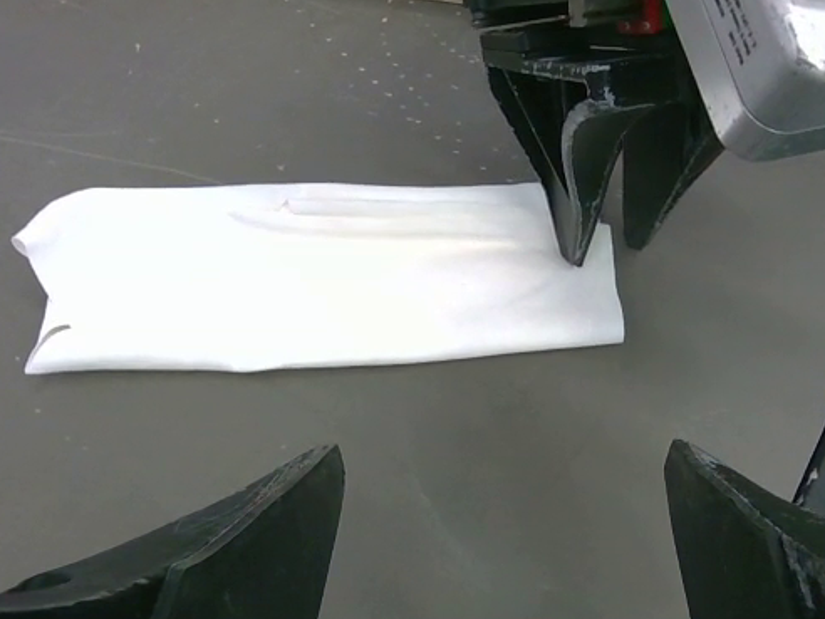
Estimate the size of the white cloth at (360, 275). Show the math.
Real span ~ 22.5 cm
Endpoints: (40, 284), (612, 268)
Span in pixels = sqrt((612 - 40)**2 + (284 - 268)**2) = 572 px
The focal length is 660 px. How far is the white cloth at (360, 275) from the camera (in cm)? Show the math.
Distance = focal length * real span / span in pixels = 660 * 22.5 / 572 = 26.0 cm
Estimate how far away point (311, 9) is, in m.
0.34
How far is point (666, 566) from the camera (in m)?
0.21
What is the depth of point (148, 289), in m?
0.27
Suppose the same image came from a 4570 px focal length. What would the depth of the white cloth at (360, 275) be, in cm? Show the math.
Distance = focal length * real span / span in pixels = 4570 * 22.5 / 572 = 179.8 cm
